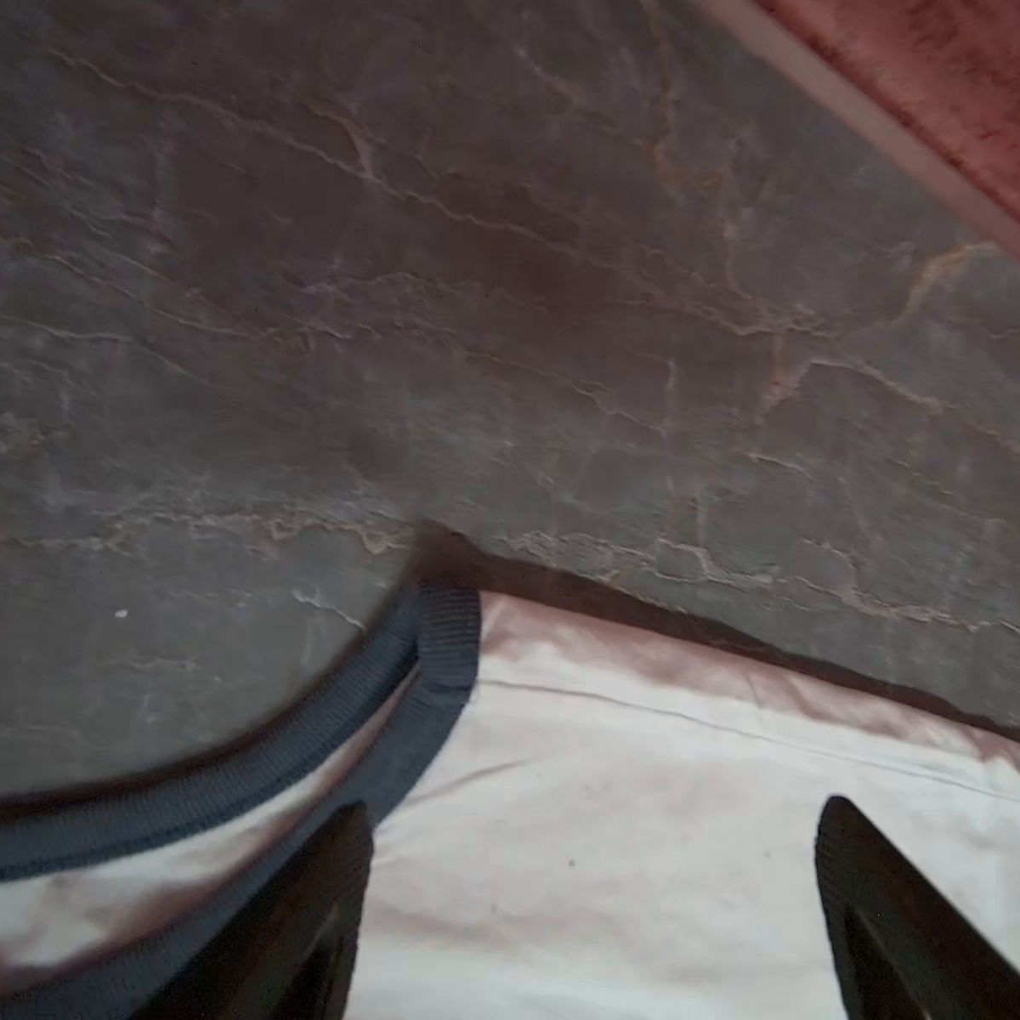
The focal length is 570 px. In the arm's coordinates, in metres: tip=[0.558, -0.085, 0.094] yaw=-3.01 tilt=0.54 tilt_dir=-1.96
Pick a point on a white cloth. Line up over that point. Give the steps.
White cloth: pixel (596, 858)
Going straight down, the gripper lands at: (511, 690)
Gap right in the picture ~ 0.026 m
Gap up in the picture ~ -0.052 m
Picture right, in the arm's axes = (cos(yaw), sin(yaw)) = (cos(-3.01), sin(-3.01)) = (-0.991, -0.131)
Picture up, in the arm's axes = (-sin(yaw), cos(yaw)) = (0.131, -0.991)
Move = gap right * picture right + gap up * picture up = 0.026 * (-0.991, -0.131) + (-0.052) * (0.131, -0.991) = (-0.033, 0.048) m
Goal = tip + move = (0.558, -0.085) + (-0.033, 0.048) = (0.525, -0.037) m
Distance to move = sqrt((-0.033)**2 + 0.048**2) = 0.058 m
Lined up before moving (within 0.02 m)? 0.058 >= 0.02, so no
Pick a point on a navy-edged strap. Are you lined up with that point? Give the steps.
Navy-edged strap: pixel (166, 805)
Going straight down, the gripper lands at: (511, 690)
Gap right in the picture ~ -0.087 m
Gap up in the picture ~ -0.019 m
Picture right, in the arm's axes = (cos(yaw), sin(yaw)) = (cos(-3.01), sin(-3.01)) = (-0.991, -0.131)
Picture up, in the arm's axes = (-sin(yaw), cos(yaw)) = (0.131, -0.991)
Move = gap right * picture right + gap up * picture up = -0.087 * (-0.991, -0.131) + (-0.019) * (0.131, -0.991) = (0.084, 0.030) m
Goal = tip + move = (0.558, -0.085) + (0.084, 0.030) = (0.642, -0.055) m
Distance to move = sqrt(0.084**2 + 0.030**2) = 0.089 m
Lined up (within 0.02 m)? 0.089 >= 0.02, so no
